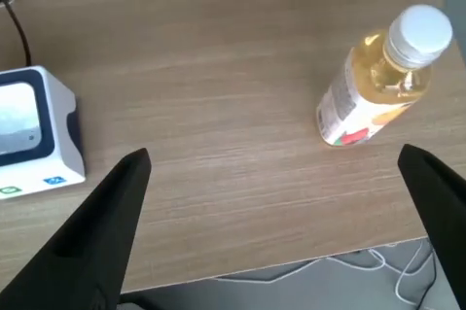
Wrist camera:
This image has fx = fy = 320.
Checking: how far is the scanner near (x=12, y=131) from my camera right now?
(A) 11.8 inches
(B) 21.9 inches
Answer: A
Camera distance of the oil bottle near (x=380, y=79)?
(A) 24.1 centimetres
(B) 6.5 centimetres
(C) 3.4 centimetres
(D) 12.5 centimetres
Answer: A
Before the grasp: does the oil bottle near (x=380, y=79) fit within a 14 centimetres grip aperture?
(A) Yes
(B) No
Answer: A
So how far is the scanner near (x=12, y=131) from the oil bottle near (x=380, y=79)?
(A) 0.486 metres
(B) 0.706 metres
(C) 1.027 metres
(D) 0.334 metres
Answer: D
